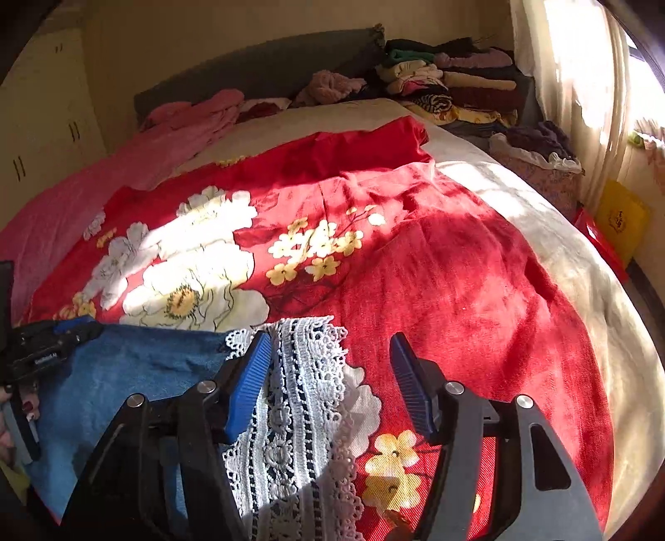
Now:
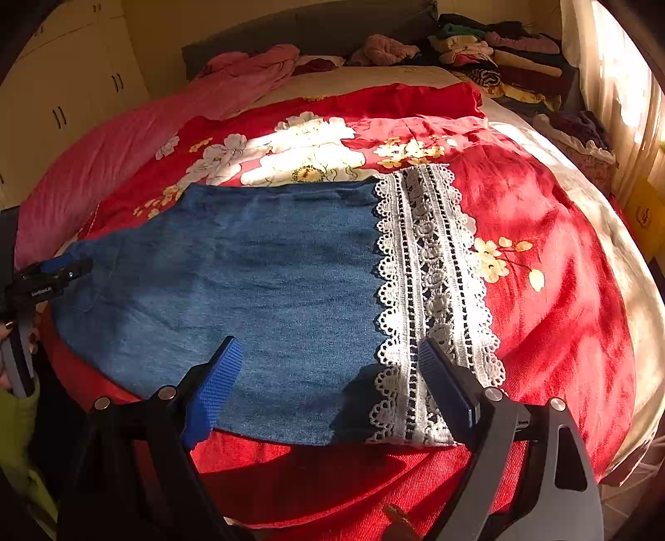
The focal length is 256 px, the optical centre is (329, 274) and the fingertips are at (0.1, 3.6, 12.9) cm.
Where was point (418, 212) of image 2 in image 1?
[274, 419]
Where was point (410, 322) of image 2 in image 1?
out of view
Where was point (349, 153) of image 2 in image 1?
[237, 256]
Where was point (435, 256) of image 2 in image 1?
[288, 499]
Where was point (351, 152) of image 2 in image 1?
[240, 254]
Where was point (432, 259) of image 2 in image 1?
[284, 502]
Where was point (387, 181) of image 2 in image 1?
[242, 354]
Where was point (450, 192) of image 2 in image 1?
[323, 385]
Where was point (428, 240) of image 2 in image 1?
[280, 474]
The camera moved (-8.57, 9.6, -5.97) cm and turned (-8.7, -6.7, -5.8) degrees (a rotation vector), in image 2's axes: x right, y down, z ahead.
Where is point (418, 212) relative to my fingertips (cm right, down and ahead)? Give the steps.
Match in image 1: (274, 419)
Lens distortion: too large to triangulate
Depth ~ 17.9 cm
Right of the camera ~ 6.6 cm
Down from the camera ~ -4.6 cm
Offset = (right, down, depth) - fingertips = (6.6, -4.6, 17.9) - (0.1, 3.6, 12.9) = (6.5, -8.2, 5.0) cm
If I closed now, would that point be between the fingertips? no
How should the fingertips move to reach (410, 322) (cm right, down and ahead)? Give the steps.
Match in image 1: out of view, so can't triangulate
Depth ~ 13.9 cm
Right of the camera ~ 4.6 cm
Down from the camera ~ 2.7 cm
Offset = (right, down, depth) - fingertips = (4.6, 2.7, 13.9) - (0.1, 3.6, 12.9) = (4.5, -0.9, 1.0) cm
If I closed now, would that point be between the fingertips? maybe
